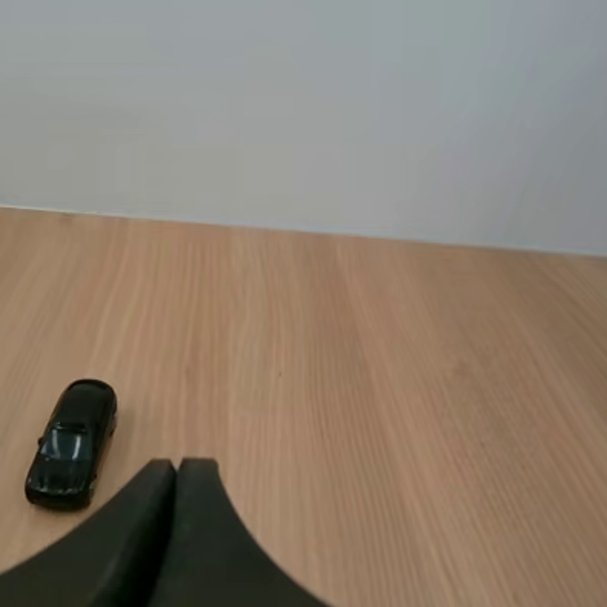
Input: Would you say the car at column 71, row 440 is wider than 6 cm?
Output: no
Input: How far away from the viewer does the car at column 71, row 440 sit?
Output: about 26 cm
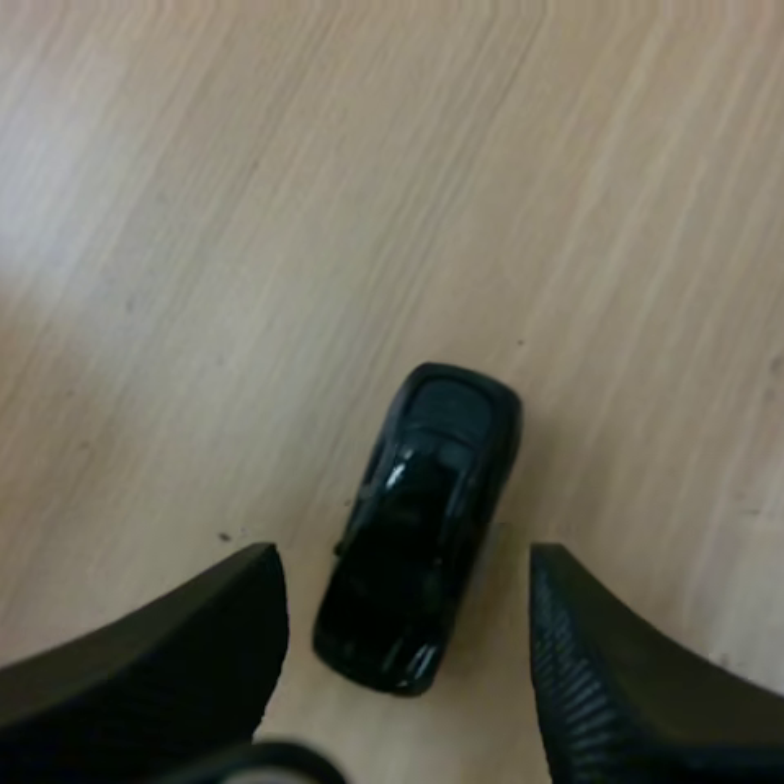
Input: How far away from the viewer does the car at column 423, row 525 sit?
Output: about 12 cm
